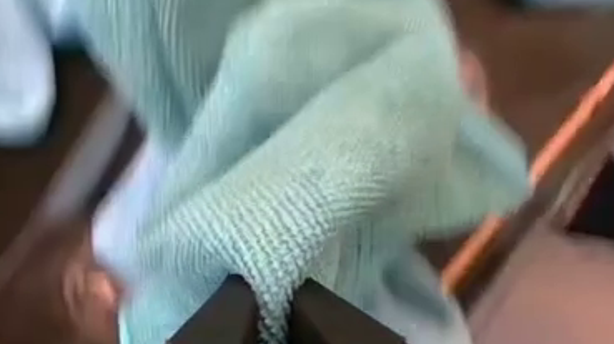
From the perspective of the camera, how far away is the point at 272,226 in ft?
0.327

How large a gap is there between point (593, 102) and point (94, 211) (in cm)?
27.8

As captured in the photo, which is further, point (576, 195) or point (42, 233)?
point (576, 195)

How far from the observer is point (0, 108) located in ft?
0.781

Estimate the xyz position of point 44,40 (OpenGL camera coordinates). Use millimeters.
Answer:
(-123, 62, -239)

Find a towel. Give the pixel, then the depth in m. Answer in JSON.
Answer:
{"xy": [316, 183], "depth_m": 0.107}

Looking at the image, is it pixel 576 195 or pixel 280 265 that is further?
pixel 576 195

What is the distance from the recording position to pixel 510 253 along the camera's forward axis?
1.033 feet

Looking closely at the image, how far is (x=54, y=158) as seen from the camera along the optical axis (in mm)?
264

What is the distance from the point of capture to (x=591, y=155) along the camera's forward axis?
325 mm

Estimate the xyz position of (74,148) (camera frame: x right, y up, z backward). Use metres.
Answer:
(-0.121, 0.012, -0.266)

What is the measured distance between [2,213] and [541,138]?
0.293 metres

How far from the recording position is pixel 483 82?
1.022ft

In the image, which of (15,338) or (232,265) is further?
(15,338)

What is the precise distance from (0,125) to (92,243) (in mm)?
74

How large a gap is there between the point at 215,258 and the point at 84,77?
0.667ft

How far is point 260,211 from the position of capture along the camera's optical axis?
101mm

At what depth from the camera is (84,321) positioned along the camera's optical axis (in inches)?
10.51
